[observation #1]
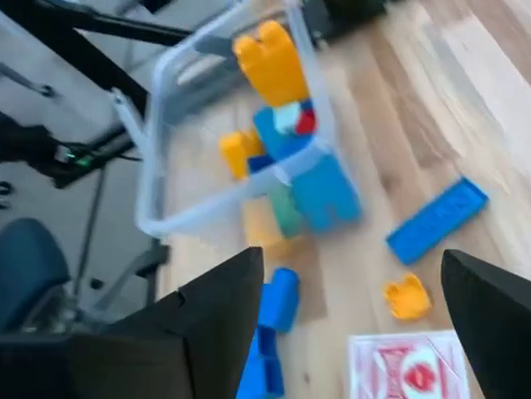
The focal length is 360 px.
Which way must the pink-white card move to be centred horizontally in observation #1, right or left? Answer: left
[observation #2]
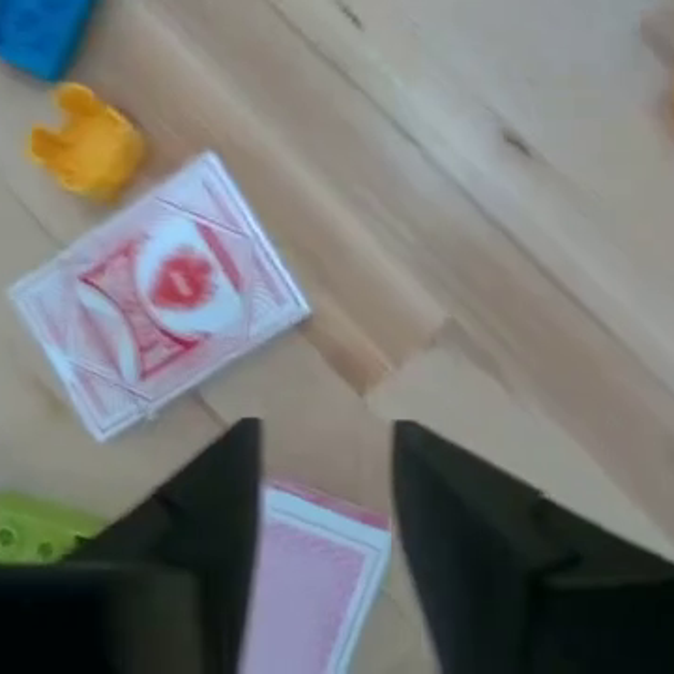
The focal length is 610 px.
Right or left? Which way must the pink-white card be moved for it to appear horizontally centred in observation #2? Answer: right
